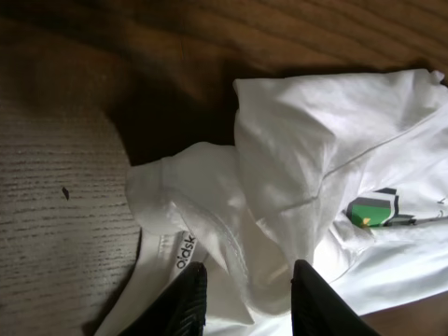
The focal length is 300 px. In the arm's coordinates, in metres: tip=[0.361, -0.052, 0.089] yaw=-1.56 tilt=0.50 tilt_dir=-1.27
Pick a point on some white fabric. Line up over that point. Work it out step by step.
White fabric: pixel (344, 135)
Where the gripper would land: (195, 220)
Offset right in the picture ≈ 0.123 m
Offset up in the picture ≈ 0.019 m
Picture right, in the arm's axes = (cos(yaw), sin(yaw)) = (cos(-1.56), sin(-1.56)) = (0.011, -1.000)
Picture up, in the arm's axes = (-sin(yaw), cos(yaw)) = (1.000, 0.011)
Move = offset right × picture right + offset up × picture up = 0.123 × (0.011, -1.000) + 0.019 × (1.000, 0.011) = (0.020, -0.123) m
Target = tip + move = (0.361, -0.052) + (0.020, -0.123) = (0.381, -0.175) m
Distance to move = √(0.020² + (-0.123)²) = 0.125 m
Lined up already (within 0.02 m)? 0.125 ≥ 0.02, so no
